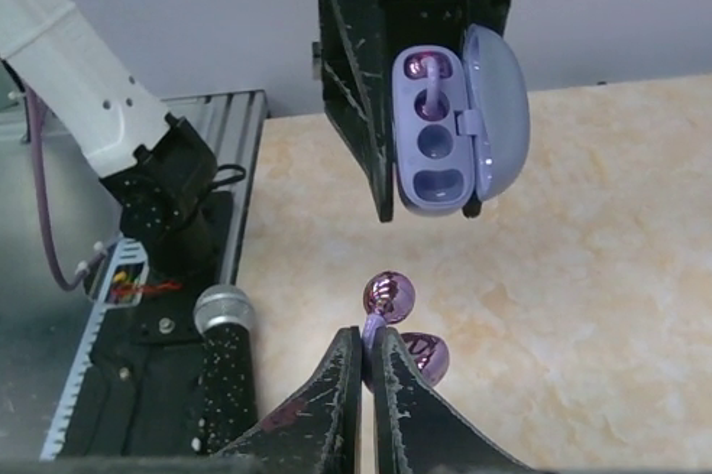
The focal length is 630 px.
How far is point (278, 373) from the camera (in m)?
0.526
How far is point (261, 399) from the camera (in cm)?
51.0
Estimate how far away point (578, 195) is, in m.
0.642
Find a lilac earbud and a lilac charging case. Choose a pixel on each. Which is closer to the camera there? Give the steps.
Lilac earbud: at (427, 346), depth ≈ 15.7 cm
Lilac charging case: at (462, 151), depth ≈ 22.4 cm
Comparison: 15.7 < 22.4
Answer: lilac earbud
